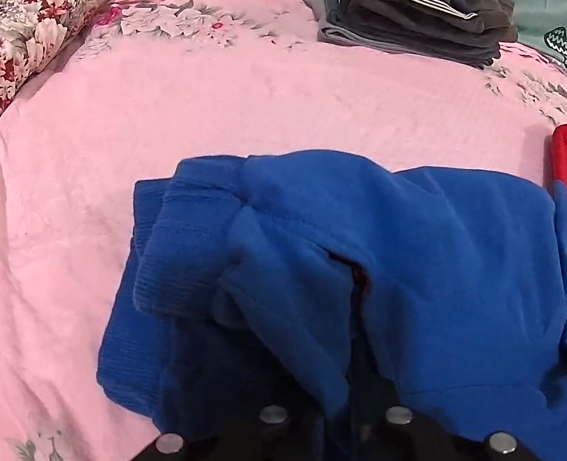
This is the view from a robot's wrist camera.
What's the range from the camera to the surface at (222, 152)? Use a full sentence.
The distance from the camera to the surface at (222, 152) is 22.6 centimetres.

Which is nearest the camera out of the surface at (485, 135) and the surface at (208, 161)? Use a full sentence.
Of the surface at (208, 161) and the surface at (485, 135), the one nearer the lens is the surface at (208, 161).

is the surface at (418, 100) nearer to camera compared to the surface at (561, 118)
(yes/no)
Yes

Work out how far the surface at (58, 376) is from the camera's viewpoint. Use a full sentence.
The distance from the camera to the surface at (58, 376) is 12.3 centimetres.

